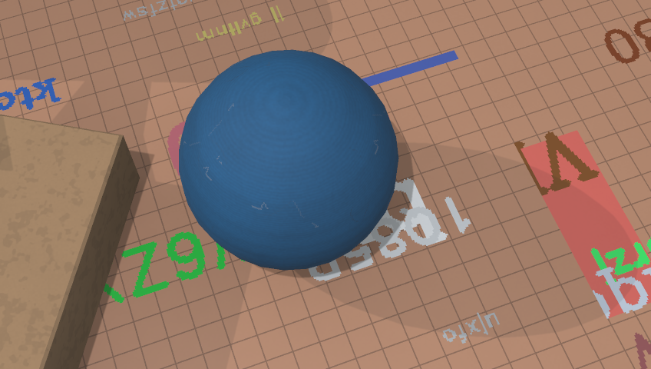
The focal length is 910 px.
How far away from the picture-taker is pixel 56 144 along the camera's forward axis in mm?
259

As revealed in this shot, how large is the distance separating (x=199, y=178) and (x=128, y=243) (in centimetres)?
5.3

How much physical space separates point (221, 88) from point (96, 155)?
46 millimetres

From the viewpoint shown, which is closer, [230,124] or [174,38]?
[230,124]

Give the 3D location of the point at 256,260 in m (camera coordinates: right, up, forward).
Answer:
(-0.018, -0.020, 0.242)

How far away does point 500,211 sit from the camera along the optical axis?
279 millimetres

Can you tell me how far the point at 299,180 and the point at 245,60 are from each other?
4.2cm

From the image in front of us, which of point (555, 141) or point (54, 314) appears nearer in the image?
point (54, 314)

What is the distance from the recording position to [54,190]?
252 mm

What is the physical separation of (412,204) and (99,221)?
94 millimetres

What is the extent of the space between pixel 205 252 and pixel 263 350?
0.036 metres

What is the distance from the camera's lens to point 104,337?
0.261 metres

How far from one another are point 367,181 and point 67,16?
141 mm

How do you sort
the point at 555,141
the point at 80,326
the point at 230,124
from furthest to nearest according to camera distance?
1. the point at 555,141
2. the point at 80,326
3. the point at 230,124

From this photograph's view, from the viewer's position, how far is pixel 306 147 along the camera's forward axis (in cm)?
22.3

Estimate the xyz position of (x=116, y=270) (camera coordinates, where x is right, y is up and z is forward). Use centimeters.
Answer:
(-6.2, -2.6, 27.1)

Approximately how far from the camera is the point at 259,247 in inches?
9.24

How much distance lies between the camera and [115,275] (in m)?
0.270

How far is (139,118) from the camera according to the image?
0.295m

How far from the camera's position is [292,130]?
0.223 meters

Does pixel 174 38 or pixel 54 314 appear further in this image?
pixel 174 38

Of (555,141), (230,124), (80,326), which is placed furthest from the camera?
(555,141)

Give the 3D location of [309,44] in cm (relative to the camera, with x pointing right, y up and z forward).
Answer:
(-0.5, 4.7, 30.8)
